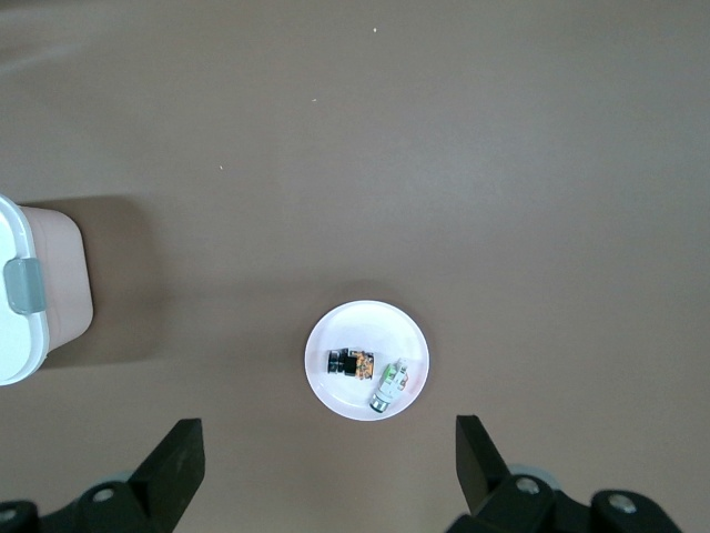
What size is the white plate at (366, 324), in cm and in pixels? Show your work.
Actual span ≈ 18.4 cm
Edges: (305, 360), (428, 360)
Apparent span = 428 - 305 = 123 px
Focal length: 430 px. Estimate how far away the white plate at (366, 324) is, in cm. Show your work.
Distance = focal length * actual span / apparent span = 430 * 18.4 / 123 = 64.3 cm
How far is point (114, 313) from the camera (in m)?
0.664
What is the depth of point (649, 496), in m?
0.667
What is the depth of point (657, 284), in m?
0.630
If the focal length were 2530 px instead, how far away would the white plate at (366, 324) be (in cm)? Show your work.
Distance = focal length * actual span / apparent span = 2530 * 18.4 / 123 = 378.5 cm
